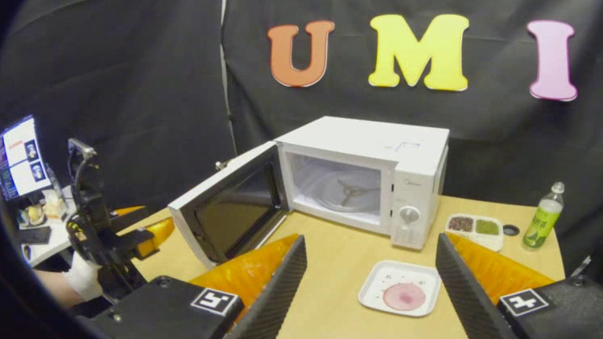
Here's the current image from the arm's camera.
Which lies at the greater depth: the spot at (346, 238) or the spot at (307, 302)? Answer: It would be the spot at (346, 238).
Depth estimate for the spot at (212, 71), please. In mm, please. A rough figure will do. Answer: It's about 1195 mm away.
Compare the spot at (183, 215) with the spot at (485, 317): which one is closer to the camera? Answer: The spot at (485, 317).
Please tell me the depth of the spot at (320, 2) as seen from the camera. In mm, please. A rough figure will do. Answer: It's about 803 mm away.
Camera-to-spot at (167, 97) range? In mm, please. A rough figure will do. Answer: Estimated at 1045 mm.
Using depth, how far is the spot at (212, 71) from the spot at (320, 2)? In mm, please. A rough figure will do. Answer: Straight line: 682 mm.
